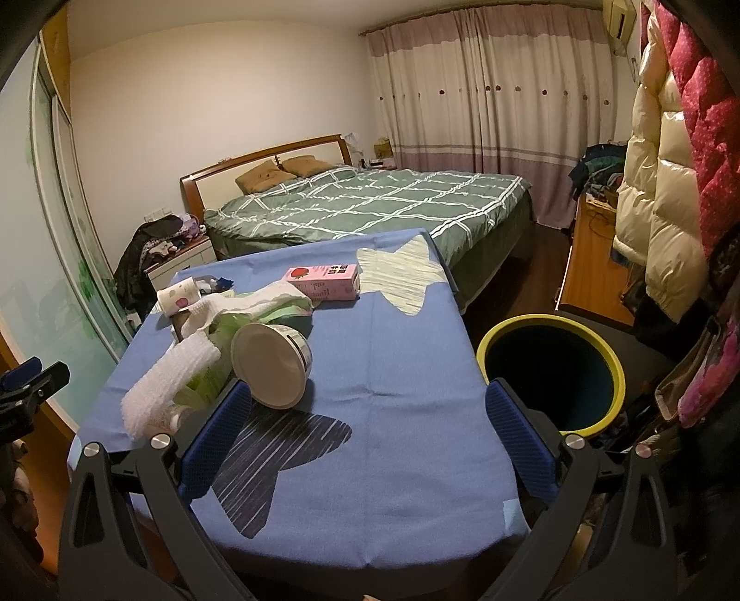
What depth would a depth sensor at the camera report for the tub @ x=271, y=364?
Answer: 267 millimeters
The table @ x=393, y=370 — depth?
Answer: 310 millimeters
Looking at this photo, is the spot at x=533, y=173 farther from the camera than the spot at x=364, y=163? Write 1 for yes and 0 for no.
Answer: 0
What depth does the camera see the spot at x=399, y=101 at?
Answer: 2843 millimeters
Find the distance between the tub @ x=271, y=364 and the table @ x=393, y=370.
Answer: 133 millimeters
